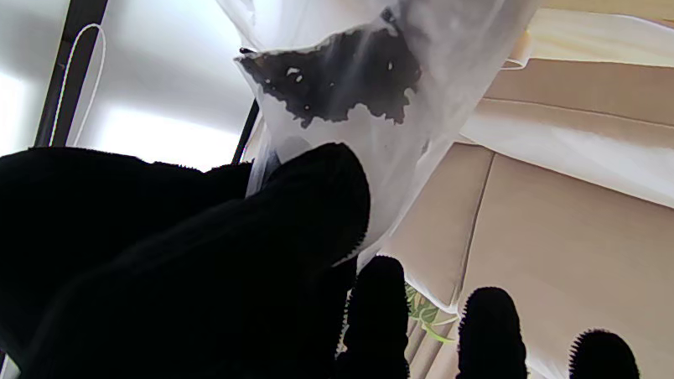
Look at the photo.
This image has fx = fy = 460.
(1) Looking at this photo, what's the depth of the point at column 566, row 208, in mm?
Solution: 564 millimeters
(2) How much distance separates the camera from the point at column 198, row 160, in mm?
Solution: 1102 millimeters
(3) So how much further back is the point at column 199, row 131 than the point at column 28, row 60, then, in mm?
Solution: 283 millimeters
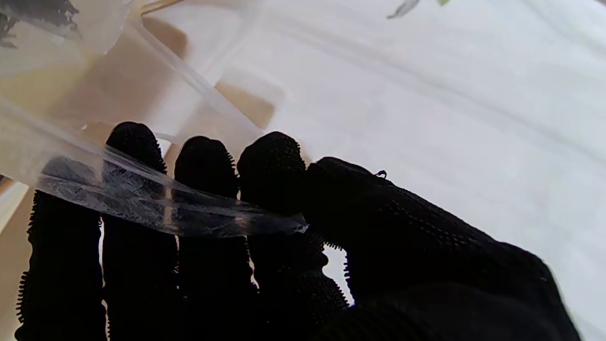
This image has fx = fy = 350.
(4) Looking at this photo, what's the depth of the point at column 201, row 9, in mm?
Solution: 681 millimeters
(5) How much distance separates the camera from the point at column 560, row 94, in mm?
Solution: 807 millimeters
